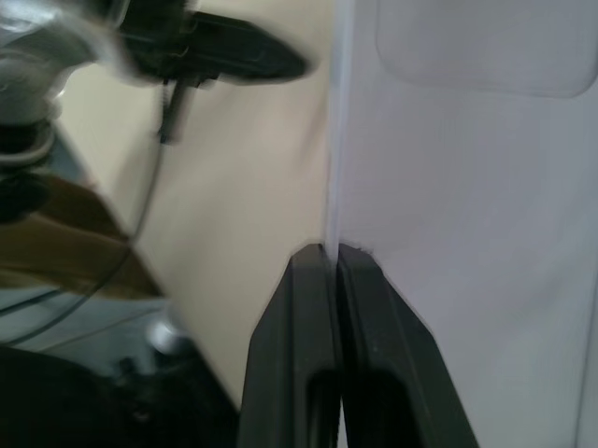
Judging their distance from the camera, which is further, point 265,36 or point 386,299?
point 265,36

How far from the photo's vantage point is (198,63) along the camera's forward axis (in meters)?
0.200

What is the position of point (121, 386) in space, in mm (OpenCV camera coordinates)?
(-157, 149, 332)

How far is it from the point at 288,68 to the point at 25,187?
0.219 meters

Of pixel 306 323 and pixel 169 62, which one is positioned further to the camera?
pixel 169 62

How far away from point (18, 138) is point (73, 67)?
62 mm

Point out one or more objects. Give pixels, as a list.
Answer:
- lid (466, 188)

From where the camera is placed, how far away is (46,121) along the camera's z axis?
0.256 meters

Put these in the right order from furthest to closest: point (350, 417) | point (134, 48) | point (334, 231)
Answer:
point (134, 48), point (334, 231), point (350, 417)

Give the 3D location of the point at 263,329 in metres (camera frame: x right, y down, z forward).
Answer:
(-0.005, 0.019, 0.066)

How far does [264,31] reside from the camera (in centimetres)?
19.2

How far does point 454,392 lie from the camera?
5.9cm

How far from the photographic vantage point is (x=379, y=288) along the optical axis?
7.0cm

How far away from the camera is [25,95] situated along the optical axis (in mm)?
233

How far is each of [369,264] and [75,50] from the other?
23.8 centimetres

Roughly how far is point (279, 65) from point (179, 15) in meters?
0.055

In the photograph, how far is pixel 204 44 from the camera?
0.195 metres

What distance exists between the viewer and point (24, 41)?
0.213m
